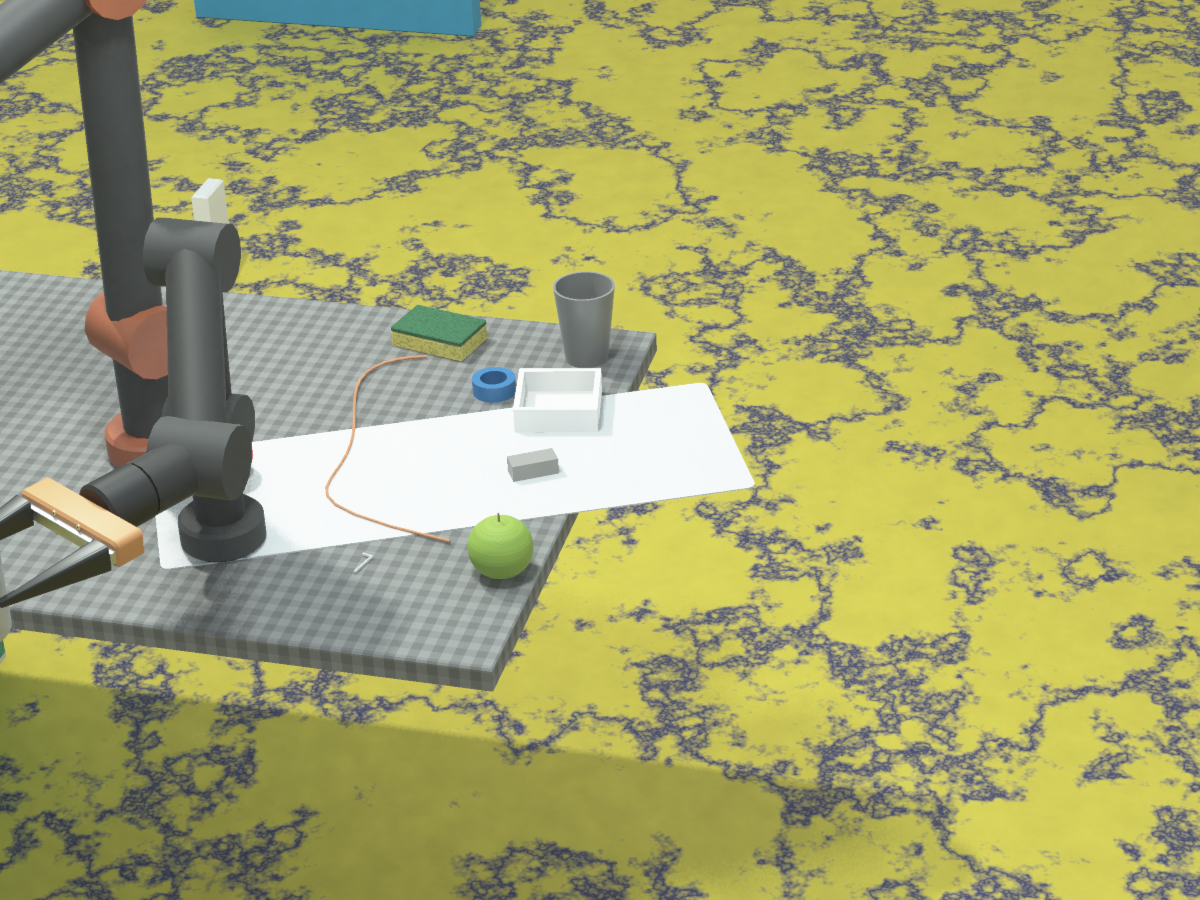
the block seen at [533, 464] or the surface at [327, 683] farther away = the surface at [327, 683]
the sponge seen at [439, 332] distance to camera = 3.03 m
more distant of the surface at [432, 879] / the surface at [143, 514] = the surface at [432, 879]
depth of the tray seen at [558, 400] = 2.93 m
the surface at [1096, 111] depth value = 5.12 m
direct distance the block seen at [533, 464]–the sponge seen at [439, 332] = 0.32 m
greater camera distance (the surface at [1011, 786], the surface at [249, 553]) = the surface at [1011, 786]
